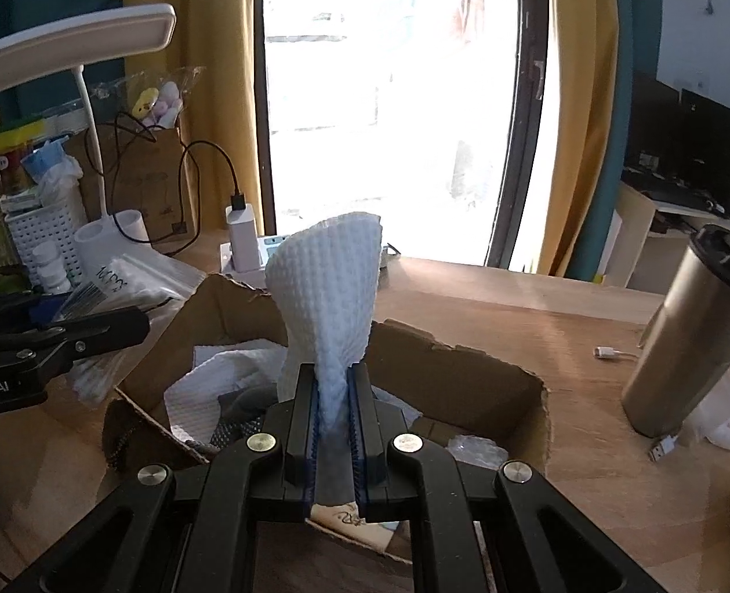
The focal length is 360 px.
more distant: point <148, 318> or point <190, 200> = Point <190, 200>
Euclidean distance point <457, 79> to point <407, 345> = 1097 millimeters
point <338, 571> camera depth = 160 millimeters
3D distance between point <510, 113> and point <454, 51> = 351 millimeters
dist point <190, 200> to point <338, 571> = 449 millimeters
